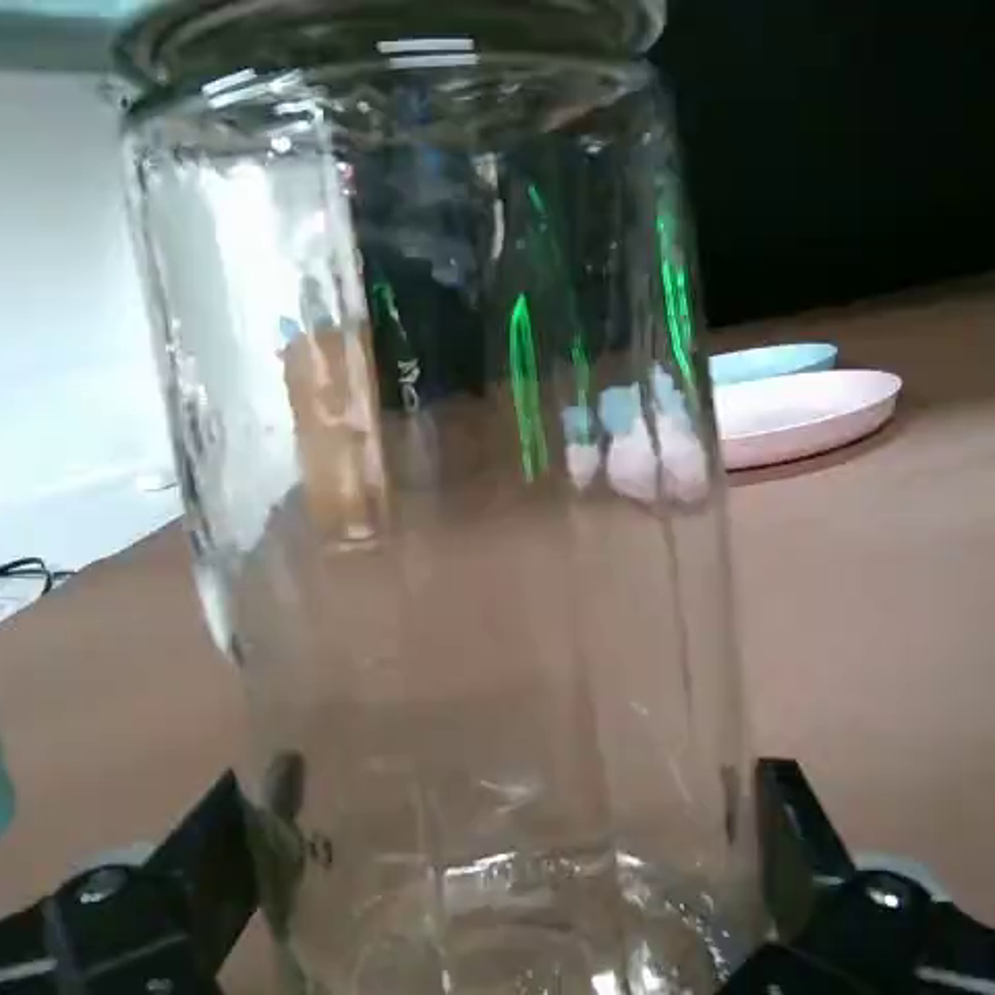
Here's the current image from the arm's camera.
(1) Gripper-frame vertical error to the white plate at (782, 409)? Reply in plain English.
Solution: The up/down offset of the white plate at (782, 409) from the tool axis, in the end effector's frame, is 6.8 centimeters up.
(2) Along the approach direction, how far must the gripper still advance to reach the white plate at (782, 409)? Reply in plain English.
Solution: Only counting the approach direction, the white plate at (782, 409) is forward of the fingertip plane by 41.1 centimeters.
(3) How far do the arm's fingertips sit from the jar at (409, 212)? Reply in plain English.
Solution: From the end effector fingertips to the jar at (409, 212) it is 11.0 centimeters.
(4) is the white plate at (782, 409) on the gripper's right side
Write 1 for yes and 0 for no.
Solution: 1
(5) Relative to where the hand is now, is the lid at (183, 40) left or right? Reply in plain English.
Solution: To center on the lid at (183, 40), the arm must translate left.
